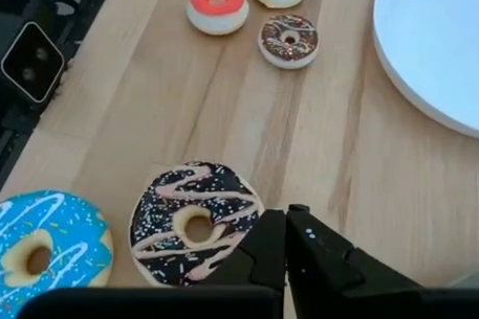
1. can u tell if the blue sprinkled donut seen at 29,254 is left or right of gripper
left
2. Approach-axis distance from fingertips to the blue sprinkled donut seen at 29,254, please. No need to be exact.
about 67 mm
3. Given the wrist camera frame, should the end effector be moved up or down to point directly at the blue sprinkled donut seen at 29,254?
down
